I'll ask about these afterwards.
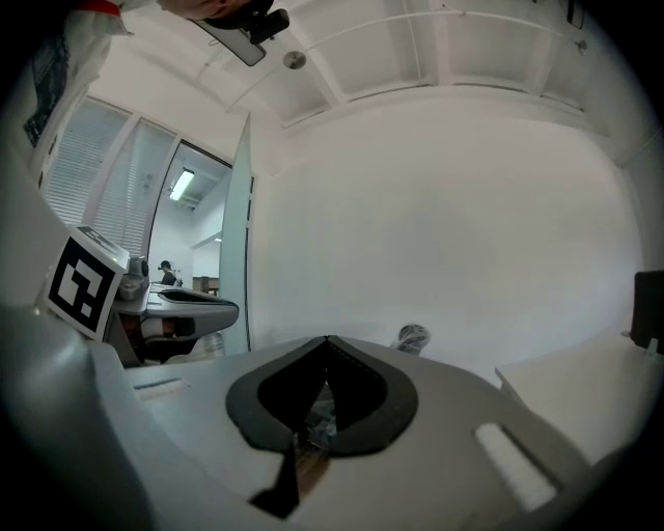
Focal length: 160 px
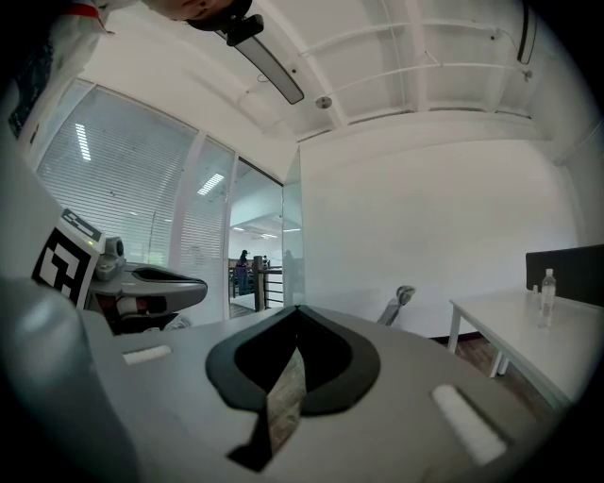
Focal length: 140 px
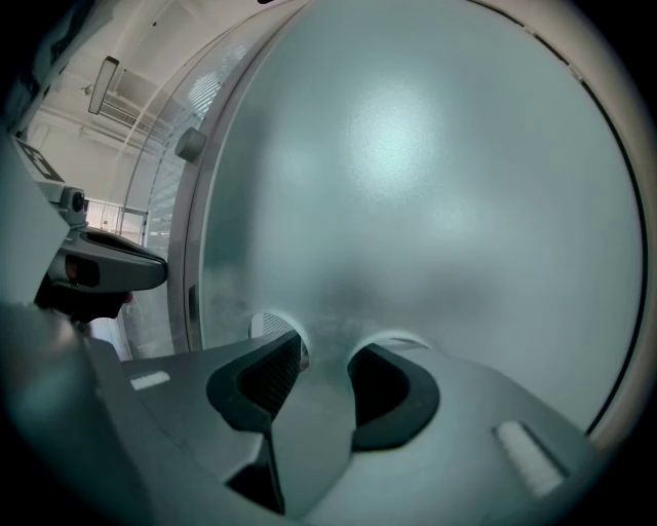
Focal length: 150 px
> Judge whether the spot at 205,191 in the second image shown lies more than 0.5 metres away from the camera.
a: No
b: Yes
b
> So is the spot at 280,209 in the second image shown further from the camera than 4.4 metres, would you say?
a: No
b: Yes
a
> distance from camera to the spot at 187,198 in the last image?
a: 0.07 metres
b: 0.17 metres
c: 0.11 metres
c
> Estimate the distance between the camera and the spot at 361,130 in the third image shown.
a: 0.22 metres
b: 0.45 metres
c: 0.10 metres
c
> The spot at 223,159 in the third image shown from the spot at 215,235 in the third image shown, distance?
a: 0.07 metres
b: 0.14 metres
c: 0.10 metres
a
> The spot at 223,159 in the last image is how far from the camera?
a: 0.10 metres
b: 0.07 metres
a
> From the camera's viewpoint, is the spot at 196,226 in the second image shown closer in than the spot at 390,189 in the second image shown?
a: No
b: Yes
b
